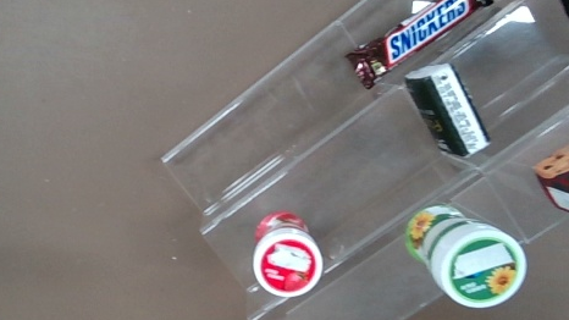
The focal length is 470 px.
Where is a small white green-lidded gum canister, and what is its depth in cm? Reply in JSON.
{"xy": [476, 261], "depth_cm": 30.6}
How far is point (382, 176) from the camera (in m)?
0.519
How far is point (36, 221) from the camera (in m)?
0.563
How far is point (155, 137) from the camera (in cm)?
53.3
